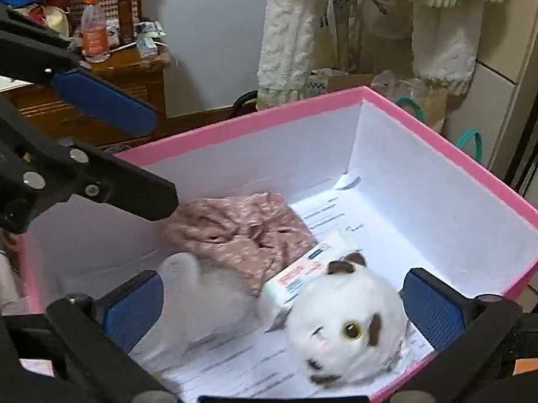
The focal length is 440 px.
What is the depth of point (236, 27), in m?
1.47
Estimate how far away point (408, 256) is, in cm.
36.2
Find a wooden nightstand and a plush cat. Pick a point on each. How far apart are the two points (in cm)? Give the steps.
Wooden nightstand: pixel (138, 77), depth ≈ 102.3 cm
Plush cat: pixel (347, 323), depth ≈ 23.8 cm
Difference in the image plane ≈ 51.3 cm
Depth difference = 102.3 - 23.8 = 78.5 cm
Distance = √(difference in the image plane² + depth difference²) = √(51.3² + 78.5²) = 93.8 cm
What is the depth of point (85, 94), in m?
0.20
